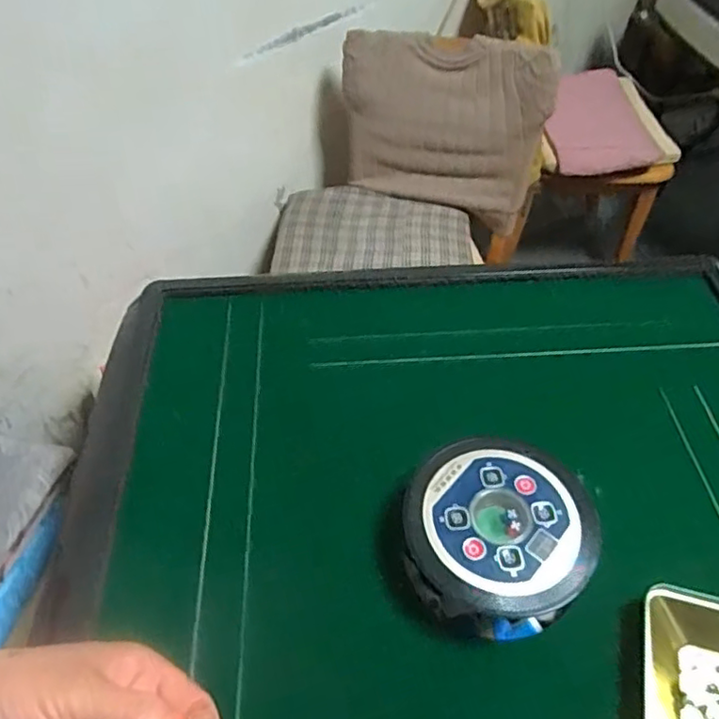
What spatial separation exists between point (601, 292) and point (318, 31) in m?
0.812

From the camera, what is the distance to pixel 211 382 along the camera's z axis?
0.813 meters

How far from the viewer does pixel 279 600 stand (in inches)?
29.08

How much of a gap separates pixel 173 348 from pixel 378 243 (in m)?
0.547

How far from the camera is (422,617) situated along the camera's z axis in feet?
2.335

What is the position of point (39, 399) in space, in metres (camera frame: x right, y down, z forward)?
(-0.626, 0.078, 1.198)

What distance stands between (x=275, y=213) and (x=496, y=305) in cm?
72.4

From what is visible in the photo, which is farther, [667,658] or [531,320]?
[531,320]

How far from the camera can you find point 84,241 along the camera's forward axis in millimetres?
1074

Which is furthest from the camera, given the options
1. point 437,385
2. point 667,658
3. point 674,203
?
point 674,203

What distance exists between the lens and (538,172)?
5.336 feet

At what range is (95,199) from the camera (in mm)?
1042

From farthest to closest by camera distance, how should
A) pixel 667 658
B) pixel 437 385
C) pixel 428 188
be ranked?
pixel 428 188 > pixel 437 385 > pixel 667 658

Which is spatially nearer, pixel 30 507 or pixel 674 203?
pixel 30 507

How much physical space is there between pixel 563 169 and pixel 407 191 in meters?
0.479

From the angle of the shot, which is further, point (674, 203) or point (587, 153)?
point (674, 203)

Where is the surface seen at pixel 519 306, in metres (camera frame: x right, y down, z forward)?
(0.231, -0.077, 0.890)

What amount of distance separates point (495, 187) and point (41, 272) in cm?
90.4

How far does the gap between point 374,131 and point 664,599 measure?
101.0cm

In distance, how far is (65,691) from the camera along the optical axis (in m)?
0.269

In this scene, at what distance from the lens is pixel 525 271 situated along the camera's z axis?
927mm

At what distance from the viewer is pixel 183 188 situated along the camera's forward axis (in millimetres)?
1174

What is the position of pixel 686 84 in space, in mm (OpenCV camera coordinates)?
(1106, -931, 2075)
